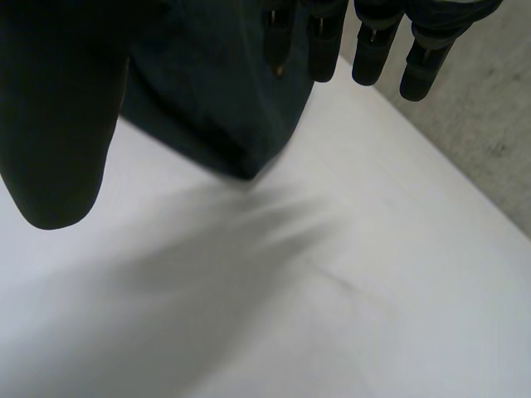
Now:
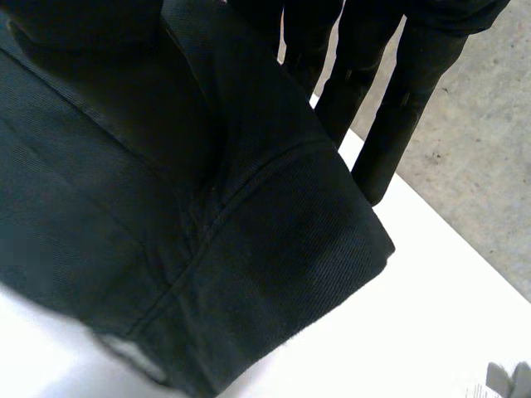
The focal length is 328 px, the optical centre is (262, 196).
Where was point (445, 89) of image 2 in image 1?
[517, 77]
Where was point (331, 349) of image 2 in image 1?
[420, 319]
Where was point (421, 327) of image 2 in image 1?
[503, 312]
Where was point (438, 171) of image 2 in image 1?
[502, 163]
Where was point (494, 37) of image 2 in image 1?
out of view
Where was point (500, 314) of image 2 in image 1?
out of view
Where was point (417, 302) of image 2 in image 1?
[495, 288]
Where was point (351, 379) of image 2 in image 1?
[444, 352]
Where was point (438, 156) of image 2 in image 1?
[503, 147]
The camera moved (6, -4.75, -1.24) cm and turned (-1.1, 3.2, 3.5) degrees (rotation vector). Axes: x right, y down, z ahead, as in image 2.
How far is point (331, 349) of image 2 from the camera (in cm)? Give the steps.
Same point in image 1: (420, 319)
Lens distortion: small
Without the rotation = (420, 319) rotated by (1.1, -3.2, -3.5) degrees = (404, 300)
Shift in x = 404 − 331 = 73 px
Pixels from centre = 404 − 262 = 142 px
Depth = (focal length × move right − pixels from centre × move ahead) ÷ shift = (328 × 6 − 142 × (-1.24)) ÷ 73 = (1968 − (-176.08)) ÷ 73 = 2144.08 ÷ 73 = 29.4 cm
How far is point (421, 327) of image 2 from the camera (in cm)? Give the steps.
Same point in image 1: (503, 312)
Lens distortion: small
Without the rotation = (503, 312) rotated by (1.1, -3.2, -3.5) degrees = (481, 287)
Shift in x = 481 − 421 = 60 px
Pixels from centre = 481 − 262 = 219 px
Depth = (focal length × move right − pixels from centre × move ahead) ÷ shift = (328 × 6 − 219 × (-1.24)) ÷ 60 = (1968 − (-271.56)) ÷ 60 = 2239.56 ÷ 60 = 37.3 cm
